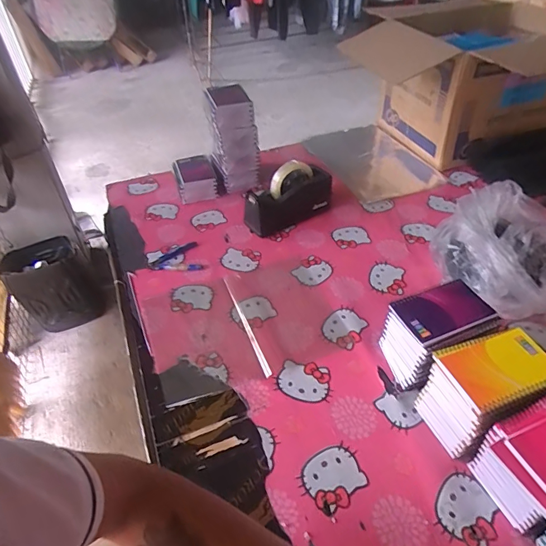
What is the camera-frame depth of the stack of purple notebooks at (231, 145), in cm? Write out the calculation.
Edge pixels: (228, 84), (240, 192)
Actual size parallel to the image plane ~ 26.6 cm
Size in the image = sqrt((240 - 228)**2 + (192 - 84)**2) = 109 px
Focal length ~ 430 px
Distance from the camera = focal length * actual size / size in the image = 430 * 26.6 / 109 = 104.9 cm
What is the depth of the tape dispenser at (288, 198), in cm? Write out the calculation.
Edge pixels: (244, 220), (331, 176)
Actual size parallel to the image plane ~ 21.8 cm
Size in the image = sqrt((331 - 244)**2 + (220 - 176)**2) = 97 px
Distance from the camera = focal length * actual size / size in the image = 430 * 21.8 / 97 = 96.6 cm
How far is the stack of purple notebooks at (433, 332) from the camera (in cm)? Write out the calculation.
Edge pixels: (393, 387), (493, 309)
Actual size parallel to the image plane ~ 18.9 cm
Size in the image = sqrt((493 - 393)**2 + (387 - 309)**2) = 127 px
Distance from the camera = focal length * actual size / size in the image = 430 * 18.9 / 127 = 64.0 cm
